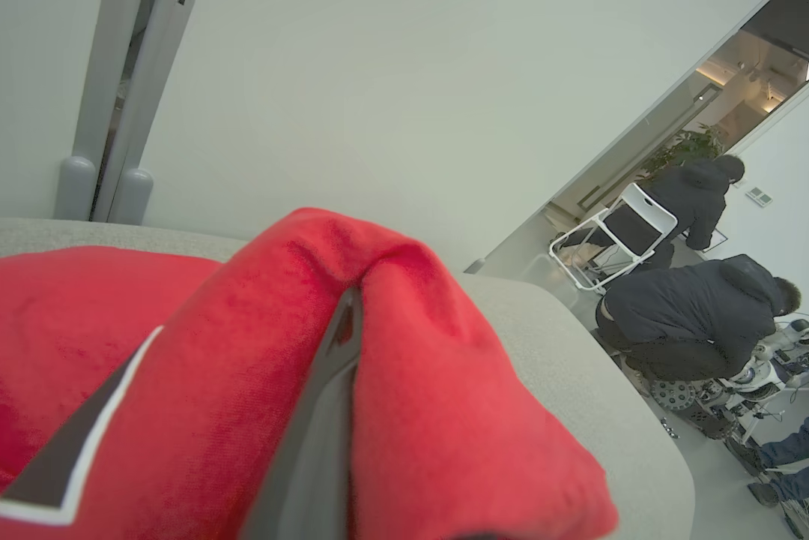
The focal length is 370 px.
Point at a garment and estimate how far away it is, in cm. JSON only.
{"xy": [701, 308], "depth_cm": 151.6}
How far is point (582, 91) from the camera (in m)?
0.72
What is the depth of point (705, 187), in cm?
218.3
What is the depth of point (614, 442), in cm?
48.7
